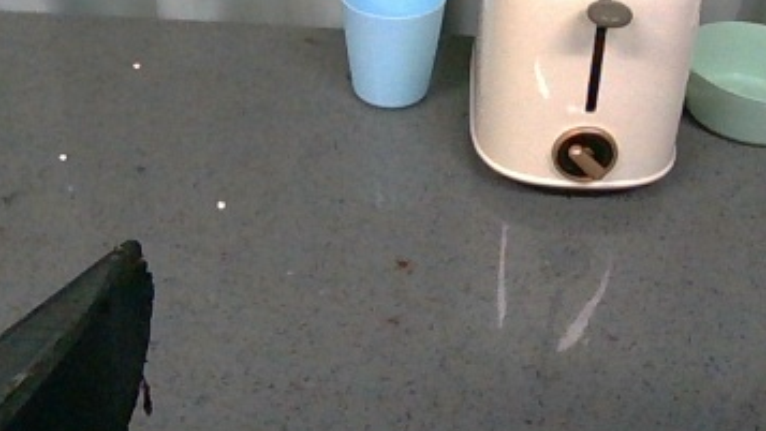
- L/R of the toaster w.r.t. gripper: right
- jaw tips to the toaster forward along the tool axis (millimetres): 349
